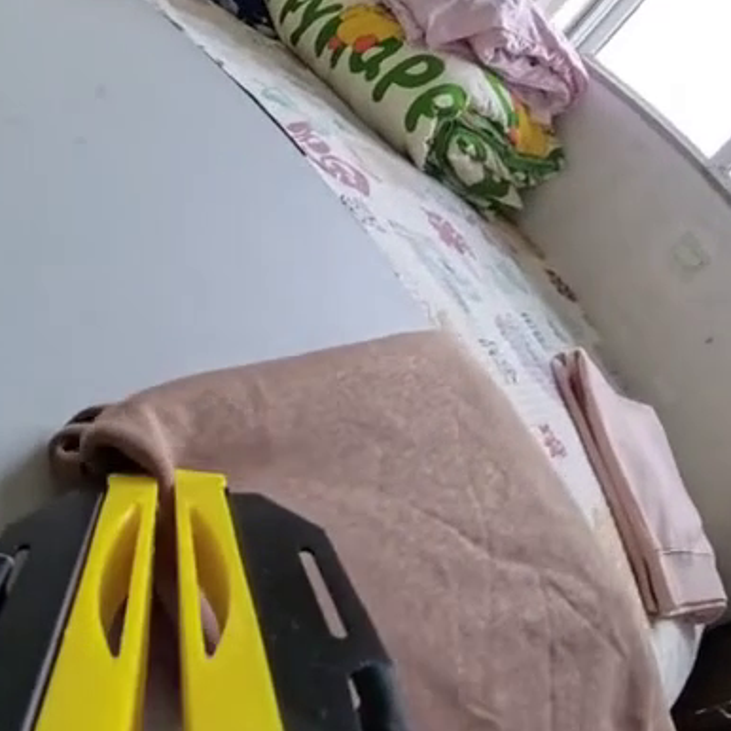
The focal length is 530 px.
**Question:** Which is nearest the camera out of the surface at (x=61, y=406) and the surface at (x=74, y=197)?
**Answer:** The surface at (x=61, y=406)

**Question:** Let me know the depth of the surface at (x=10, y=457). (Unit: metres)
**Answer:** 0.199 m

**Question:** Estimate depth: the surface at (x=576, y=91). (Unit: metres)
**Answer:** 1.647 m

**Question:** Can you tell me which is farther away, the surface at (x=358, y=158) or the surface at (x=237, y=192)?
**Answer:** The surface at (x=358, y=158)

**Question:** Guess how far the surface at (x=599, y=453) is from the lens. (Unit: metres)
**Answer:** 0.822 m

